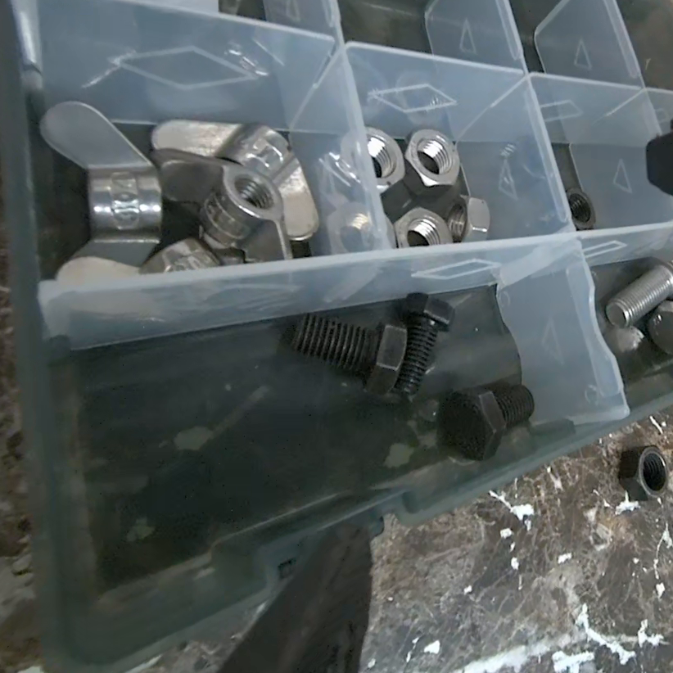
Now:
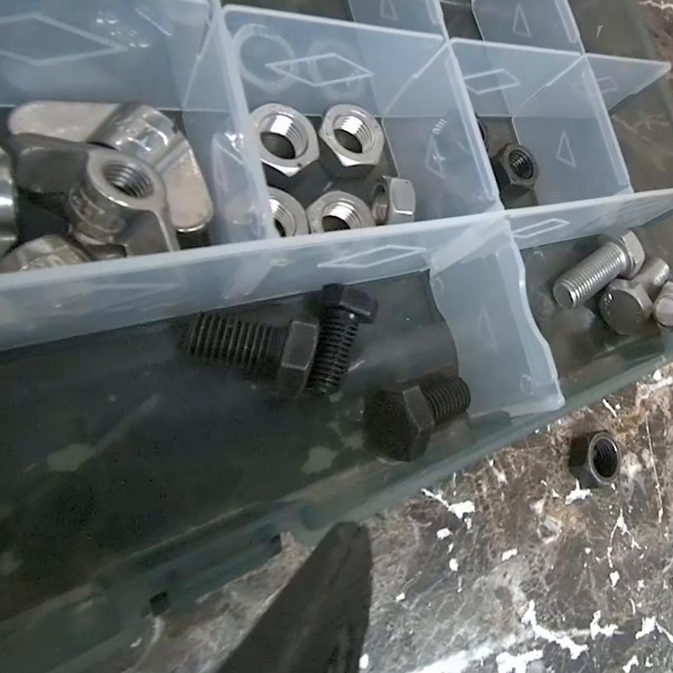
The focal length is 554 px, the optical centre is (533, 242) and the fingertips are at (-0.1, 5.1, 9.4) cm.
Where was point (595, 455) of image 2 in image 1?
[644, 468]
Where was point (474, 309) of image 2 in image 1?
[541, 322]
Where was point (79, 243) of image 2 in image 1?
[209, 246]
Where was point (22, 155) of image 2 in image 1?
[163, 168]
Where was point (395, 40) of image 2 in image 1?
[480, 73]
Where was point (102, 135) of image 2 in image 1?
[229, 151]
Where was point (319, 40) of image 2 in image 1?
[409, 71]
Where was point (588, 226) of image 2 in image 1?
[640, 249]
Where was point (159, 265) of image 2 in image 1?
[277, 271]
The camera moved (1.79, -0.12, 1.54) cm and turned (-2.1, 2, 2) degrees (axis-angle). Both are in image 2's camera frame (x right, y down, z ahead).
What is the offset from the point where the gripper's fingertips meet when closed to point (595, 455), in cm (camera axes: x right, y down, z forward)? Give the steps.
Same point in image 1: (644, 468)
Lens distortion: small
With the camera's turn undone = (644, 468) rotated by (2.1, -2, -2) degrees = (630, 440)
Disparity in x = 630 - 595 = 35 px
Pixels from centre = 630 - 533 = 97 px
Depth = (focal length * move right - pixels from centre * move ahead) / disparity = (554 * 1.79 - 97 * 1.54) / 35 = (991.66 - 149.38) / 35 = 842.28 / 35 = 24.1 cm
Right of the camera: about 2.7 cm
Down from the camera: about 8.6 cm
Offset = (right, down, depth) - fingertips = (2.7, 8.6, 24.1) - (-0.1, 5.1, 9.4) = (2.8, 3.5, 14.7) cm
Would closing now pinch that exact spot? no
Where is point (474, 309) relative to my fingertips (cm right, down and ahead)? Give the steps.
Same point in image 1: (541, 322)
Lens distortion: small
With the camera's turn undone = (541, 322) rotated by (2.1, -2, -2) degrees = (524, 301)
Disparity in x = 524 - 474 = 50 px
Pixels from centre = 524 - 533 = -9 px
Depth = (focal length * move right - pixels from centre * move ahead) / disparity = (554 * 1.79 - (-9) * 1.54) / 50 = (991.66 - (-13.86)) / 50 = 1005.52 / 50 = 20.1 cm
Right of the camera: about -2.2 cm
Down from the camera: about 2.3 cm
Offset = (right, down, depth) - fingertips = (-2.2, 2.3, 20.1) - (-0.1, 5.1, 9.4) = (-2.1, -2.8, 10.7) cm
Would closing now pinch that exact spot? no
